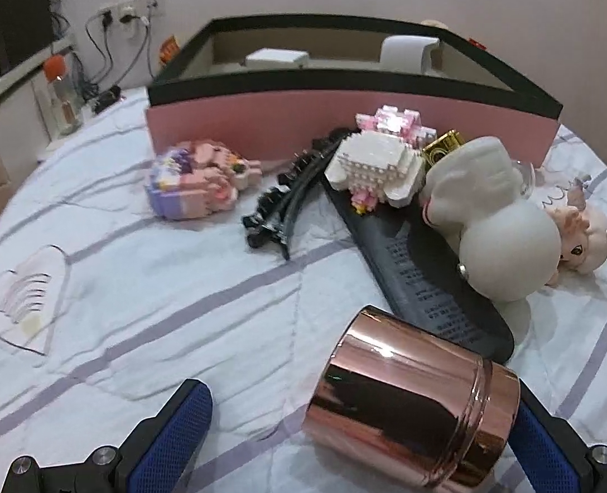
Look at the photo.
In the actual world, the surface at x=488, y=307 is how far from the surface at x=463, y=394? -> Approximately 0.068 metres.
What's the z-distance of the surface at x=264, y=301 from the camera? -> Approximately 0.141 metres.
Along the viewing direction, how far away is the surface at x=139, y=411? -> Approximately 0.105 metres.
